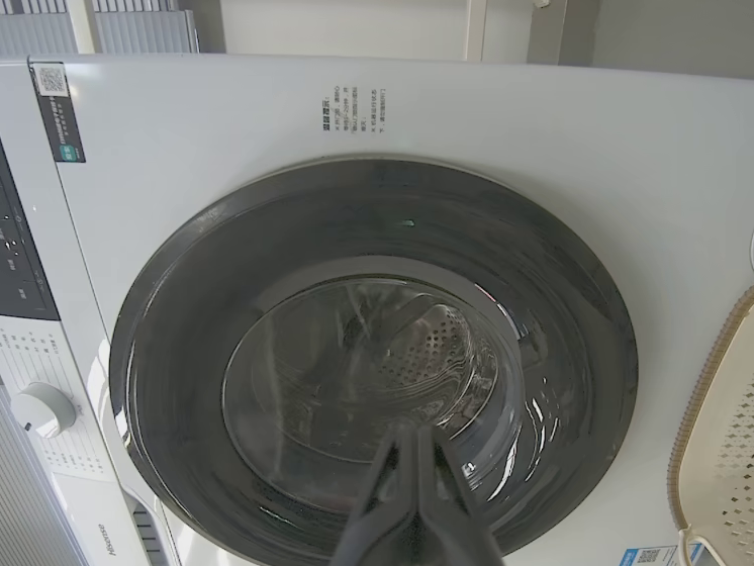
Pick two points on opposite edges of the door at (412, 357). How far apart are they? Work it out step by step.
Real span ≈ 43.0 cm
Edge pixels: (117, 399), (632, 327)
Span in pixels = √((632 - 117)² + (399 - 327)²) = 520 px
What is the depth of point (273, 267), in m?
0.367
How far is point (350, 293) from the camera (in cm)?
44.2
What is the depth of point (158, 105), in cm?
33.4
